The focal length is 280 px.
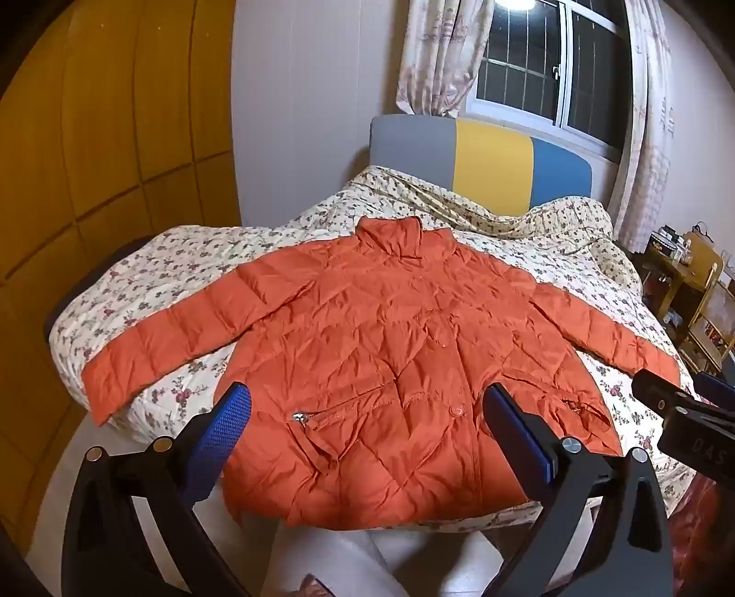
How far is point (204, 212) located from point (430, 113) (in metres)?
1.36

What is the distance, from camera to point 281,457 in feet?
0.81

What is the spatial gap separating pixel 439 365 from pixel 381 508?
0.576 ft

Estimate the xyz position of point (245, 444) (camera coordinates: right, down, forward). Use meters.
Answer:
(-0.125, 0.139, 0.248)

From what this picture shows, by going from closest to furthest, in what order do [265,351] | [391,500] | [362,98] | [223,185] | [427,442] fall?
[391,500] → [427,442] → [265,351] → [362,98] → [223,185]

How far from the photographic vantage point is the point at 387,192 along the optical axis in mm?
1169

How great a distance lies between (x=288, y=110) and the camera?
1347 mm

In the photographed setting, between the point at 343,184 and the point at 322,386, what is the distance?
4.980 ft

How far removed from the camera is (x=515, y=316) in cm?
43.1

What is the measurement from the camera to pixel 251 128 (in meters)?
1.44

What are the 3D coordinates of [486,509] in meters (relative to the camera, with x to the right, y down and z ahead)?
(0.119, 0.203, 0.215)

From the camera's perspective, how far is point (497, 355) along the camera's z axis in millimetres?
349

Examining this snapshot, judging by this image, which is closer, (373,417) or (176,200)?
(373,417)

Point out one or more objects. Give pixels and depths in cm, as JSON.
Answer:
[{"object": "orange jacket", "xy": [391, 348], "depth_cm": 35.5}]

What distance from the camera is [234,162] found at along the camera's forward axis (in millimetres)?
1592

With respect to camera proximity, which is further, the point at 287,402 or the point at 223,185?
the point at 223,185

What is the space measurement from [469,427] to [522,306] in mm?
287

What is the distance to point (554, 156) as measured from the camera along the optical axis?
3.306ft
